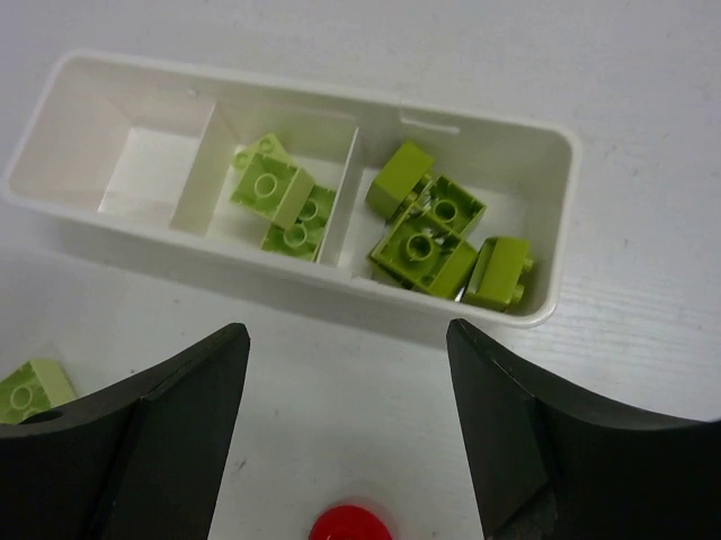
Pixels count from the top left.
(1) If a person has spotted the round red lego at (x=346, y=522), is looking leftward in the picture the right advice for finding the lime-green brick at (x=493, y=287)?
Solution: No.
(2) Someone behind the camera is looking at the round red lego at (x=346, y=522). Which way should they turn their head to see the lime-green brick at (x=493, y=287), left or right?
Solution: Right.
